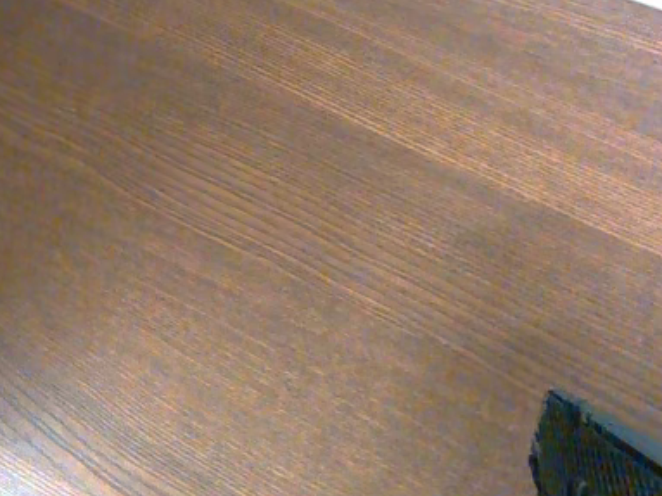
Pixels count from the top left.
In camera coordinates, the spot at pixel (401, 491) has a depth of 329 mm.
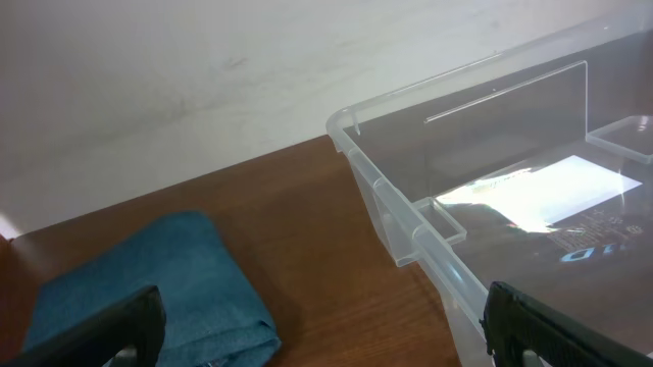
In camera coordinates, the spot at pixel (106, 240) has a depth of 519 mm.
